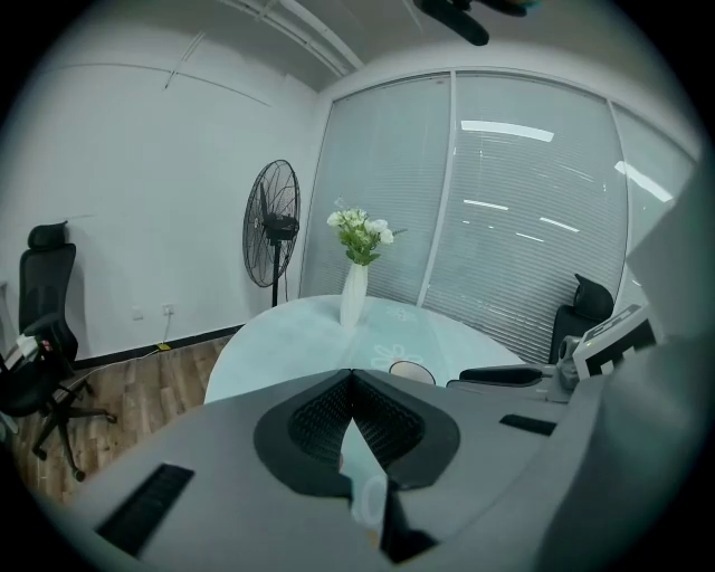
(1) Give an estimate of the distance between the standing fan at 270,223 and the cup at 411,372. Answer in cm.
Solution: 103.6
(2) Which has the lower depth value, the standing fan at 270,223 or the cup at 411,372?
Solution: cup
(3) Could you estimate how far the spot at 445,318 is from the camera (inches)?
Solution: 31.5
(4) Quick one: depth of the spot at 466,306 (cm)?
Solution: 81.4
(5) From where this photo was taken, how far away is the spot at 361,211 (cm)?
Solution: 43.5
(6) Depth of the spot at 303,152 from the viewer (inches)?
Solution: 53.0
